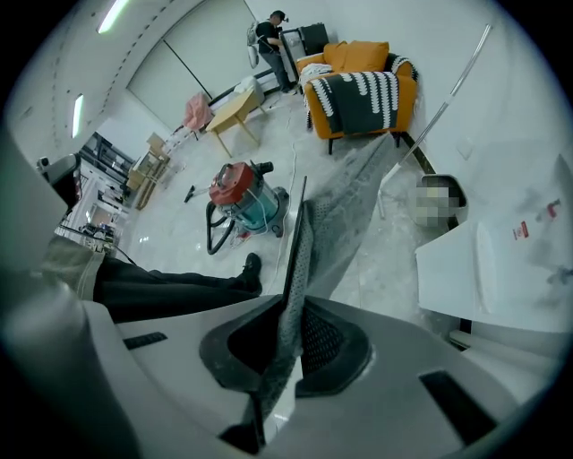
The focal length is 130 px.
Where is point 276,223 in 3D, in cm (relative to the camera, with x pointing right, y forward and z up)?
(-6.9, 86.7, 3.6)

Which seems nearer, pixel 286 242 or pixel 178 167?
pixel 286 242

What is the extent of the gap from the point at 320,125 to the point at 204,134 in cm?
331.9

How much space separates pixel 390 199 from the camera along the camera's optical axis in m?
0.706

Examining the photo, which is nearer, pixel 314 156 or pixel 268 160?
pixel 314 156

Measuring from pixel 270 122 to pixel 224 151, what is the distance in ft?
2.534

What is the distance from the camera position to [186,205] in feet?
5.052

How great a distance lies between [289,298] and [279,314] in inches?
0.57

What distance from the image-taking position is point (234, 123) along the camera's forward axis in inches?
44.70

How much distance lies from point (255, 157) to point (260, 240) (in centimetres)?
94.4

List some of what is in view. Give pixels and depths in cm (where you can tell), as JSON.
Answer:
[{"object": "red canister vacuum cleaner", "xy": [237, 186], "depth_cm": 57.7}, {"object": "flat dark-grey mesh panel", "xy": [340, 214]}]

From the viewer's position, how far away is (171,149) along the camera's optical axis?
2.985 meters

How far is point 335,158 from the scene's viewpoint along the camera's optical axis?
0.957 m

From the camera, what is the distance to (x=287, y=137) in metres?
1.267

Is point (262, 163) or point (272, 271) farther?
point (272, 271)

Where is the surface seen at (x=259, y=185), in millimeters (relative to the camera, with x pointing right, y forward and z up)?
(-139, 653, 221)

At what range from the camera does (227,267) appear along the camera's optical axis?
94.8 cm

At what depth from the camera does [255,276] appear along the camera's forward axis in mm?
823
